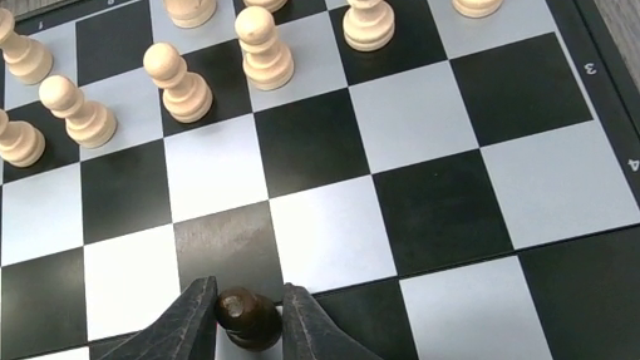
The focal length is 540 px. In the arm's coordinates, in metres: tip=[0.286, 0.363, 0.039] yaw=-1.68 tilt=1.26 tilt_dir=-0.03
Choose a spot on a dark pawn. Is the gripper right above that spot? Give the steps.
Dark pawn: at (247, 316)
Spot straight below the gripper: (245, 295)
Offset right in the picture: about 0.003 m
Offset up in the picture: about -0.008 m
Picture right, in the arm's axes = (cos(yaw), sin(yaw)) = (cos(-1.68), sin(-1.68)) = (-0.109, -0.994)
Picture up, in the arm's axes = (-sin(yaw), cos(yaw)) = (0.994, -0.109)
Move = offset right * picture right + offset up * picture up = 0.003 * (-0.109, -0.994) + (-0.008) * (0.994, -0.109) = (-0.008, -0.002) m
Target = tip + move = (0.286, 0.363) + (-0.008, -0.002) = (0.278, 0.361) m
Length of the move = sqrt((-0.008)^2 + (-0.002)^2) = 0.008 m
Lined up (within 0.02 m)? 0.008 < 0.02, so yes
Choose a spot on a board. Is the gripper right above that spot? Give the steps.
Board: at (443, 185)
Spot straight below the gripper: (245, 295)
Offset right in the picture: about 0.056 m
Offset up in the picture: about 0.031 m
Picture right, in the arm's axes = (cos(yaw), sin(yaw)) = (cos(-1.68), sin(-1.68)) = (-0.109, -0.994)
Picture up, in the arm's axes = (-sin(yaw), cos(yaw)) = (0.994, -0.109)
Move = offset right * picture right + offset up * picture up = 0.056 * (-0.109, -0.994) + 0.031 * (0.994, -0.109) = (0.025, -0.059) m
Target = tip + move = (0.286, 0.363) + (0.025, -0.059) = (0.311, 0.304) m
Length of the move = sqrt(0.025^2 + (-0.059)^2) = 0.064 m
Lined up (within 0.02 m)? 0.064 >= 0.02, so no
